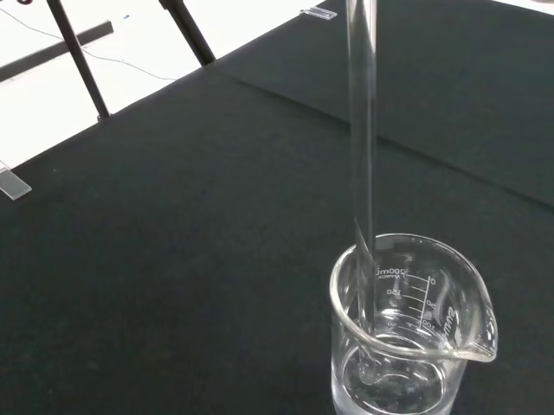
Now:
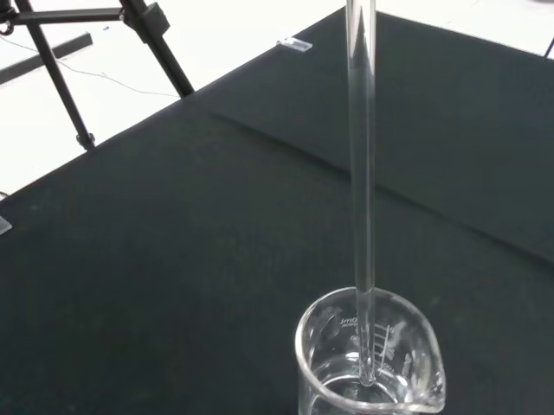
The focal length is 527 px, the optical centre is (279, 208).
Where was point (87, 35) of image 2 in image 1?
[108, 23]
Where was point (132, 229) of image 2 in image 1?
[154, 192]
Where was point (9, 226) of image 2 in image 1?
[29, 188]
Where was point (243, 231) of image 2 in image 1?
[268, 193]
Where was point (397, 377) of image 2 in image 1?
[438, 334]
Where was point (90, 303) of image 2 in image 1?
[110, 263]
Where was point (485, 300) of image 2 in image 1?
[528, 262]
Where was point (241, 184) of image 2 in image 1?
[265, 148]
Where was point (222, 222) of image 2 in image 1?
[247, 185]
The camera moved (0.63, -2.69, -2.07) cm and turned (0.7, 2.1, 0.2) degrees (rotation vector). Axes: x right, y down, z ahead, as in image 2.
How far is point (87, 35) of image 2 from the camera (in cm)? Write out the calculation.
In image 1: (108, 23)
Lens distortion: small
With the camera's turn undone = (108, 23) rotated by (-0.7, -2.1, -0.2) degrees = (87, 29)
Disparity in y = 29 − 35 = -6 px, too small to triangulate
Depth ≈ 245.0 cm
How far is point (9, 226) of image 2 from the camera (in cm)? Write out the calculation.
In image 1: (29, 188)
Lens distortion: small
With the camera's turn undone = (29, 188) rotated by (-0.7, -2.1, -0.2) degrees = (5, 195)
Disparity in y = 195 − 226 = -31 px
Pixels from centre = 195 − 208 = -13 px
Depth = (focal length × move down − pixels from centre × move ahead) / disparity = (527 × (-2.69) − (-13) × (-2.07)) / (-31) = (-1417.63 − 26.91) / (-31) = -1444.54 / (-31) = 46.6 cm
